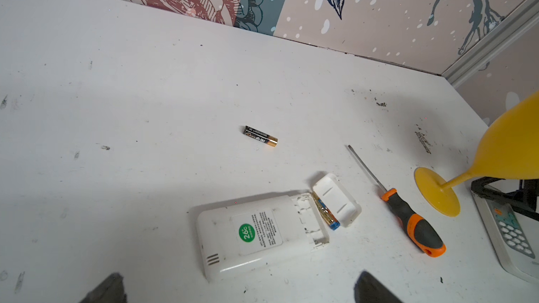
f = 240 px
Q: The arm nudges the face-down white remote near 249,233 directly toward the orange-and-black screwdriver near 415,224. In which image direction does the face-down white remote near 249,233 move, left or right?
a. left
b. right
A: b
Q: If you sort the face-down white remote near 249,233 and the orange-and-black screwdriver near 415,224 by x ascending, which is at index 0, the orange-and-black screwdriver near 415,224 or the face-down white remote near 249,233?
a. the face-down white remote
b. the orange-and-black screwdriver
A: a
